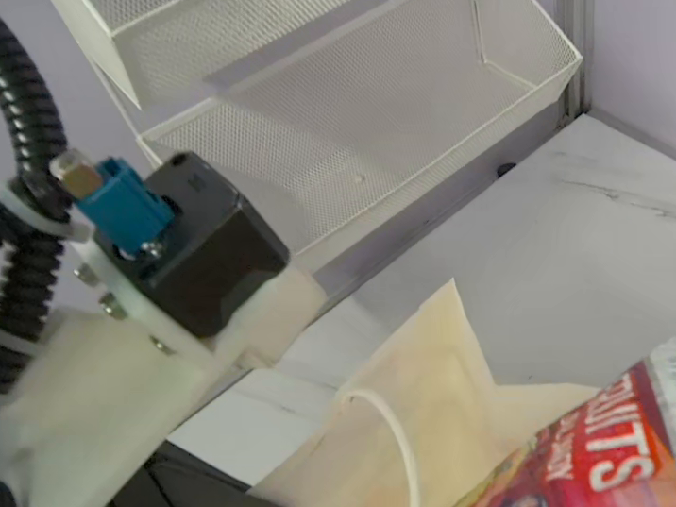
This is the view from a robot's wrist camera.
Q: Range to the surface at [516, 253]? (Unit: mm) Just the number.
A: 642
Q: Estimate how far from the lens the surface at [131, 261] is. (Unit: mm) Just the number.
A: 166
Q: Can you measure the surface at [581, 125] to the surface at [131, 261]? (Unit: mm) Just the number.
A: 688
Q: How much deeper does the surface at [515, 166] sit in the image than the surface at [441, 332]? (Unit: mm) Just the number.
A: 470
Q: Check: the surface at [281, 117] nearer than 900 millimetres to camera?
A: Yes.
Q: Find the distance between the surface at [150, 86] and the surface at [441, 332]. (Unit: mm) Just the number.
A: 205
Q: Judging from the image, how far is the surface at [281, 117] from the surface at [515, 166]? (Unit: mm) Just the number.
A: 311
